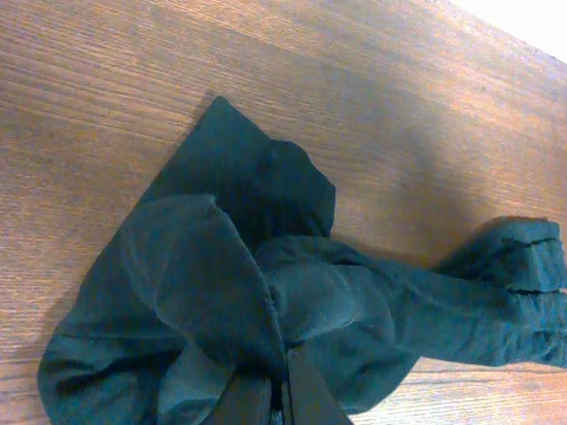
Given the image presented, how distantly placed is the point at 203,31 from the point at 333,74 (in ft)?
0.390

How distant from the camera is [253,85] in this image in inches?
11.87

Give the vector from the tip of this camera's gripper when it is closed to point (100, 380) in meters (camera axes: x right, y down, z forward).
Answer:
(-0.098, 0.058, 0.112)

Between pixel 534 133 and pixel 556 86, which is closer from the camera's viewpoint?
pixel 534 133

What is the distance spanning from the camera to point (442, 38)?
0.433 m

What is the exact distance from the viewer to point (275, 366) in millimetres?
74

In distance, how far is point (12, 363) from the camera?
19.6 cm

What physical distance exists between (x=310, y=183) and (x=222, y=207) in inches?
2.93

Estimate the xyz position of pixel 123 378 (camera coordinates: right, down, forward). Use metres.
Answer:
(-0.090, 0.093, 0.213)

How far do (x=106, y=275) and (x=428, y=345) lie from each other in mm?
253

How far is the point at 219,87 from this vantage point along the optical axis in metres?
0.287

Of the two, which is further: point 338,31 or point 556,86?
point 556,86

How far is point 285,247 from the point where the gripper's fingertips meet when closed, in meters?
0.178

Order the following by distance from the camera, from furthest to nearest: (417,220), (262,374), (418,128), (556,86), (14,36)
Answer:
(556,86) > (418,128) > (417,220) > (14,36) > (262,374)

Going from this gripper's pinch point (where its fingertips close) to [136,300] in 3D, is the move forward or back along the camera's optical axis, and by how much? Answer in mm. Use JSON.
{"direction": "forward", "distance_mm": 127}

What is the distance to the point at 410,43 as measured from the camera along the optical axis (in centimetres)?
40.5

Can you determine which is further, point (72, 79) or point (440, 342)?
point (440, 342)

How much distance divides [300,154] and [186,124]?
0.295ft

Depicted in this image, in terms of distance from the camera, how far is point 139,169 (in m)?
0.247

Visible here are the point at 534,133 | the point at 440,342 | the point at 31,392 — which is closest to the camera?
the point at 31,392

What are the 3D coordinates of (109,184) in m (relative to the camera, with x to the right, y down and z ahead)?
(-0.108, -0.017, 0.237)

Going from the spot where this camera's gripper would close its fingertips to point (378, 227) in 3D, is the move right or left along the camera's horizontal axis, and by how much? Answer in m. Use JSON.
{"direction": "right", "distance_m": 0.083}

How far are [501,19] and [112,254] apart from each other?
530mm

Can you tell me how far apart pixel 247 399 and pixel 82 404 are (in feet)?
0.613

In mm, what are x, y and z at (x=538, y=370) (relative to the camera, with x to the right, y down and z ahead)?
(259, 161, 388)

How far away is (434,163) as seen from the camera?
1.248 ft

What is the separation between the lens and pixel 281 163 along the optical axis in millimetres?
292
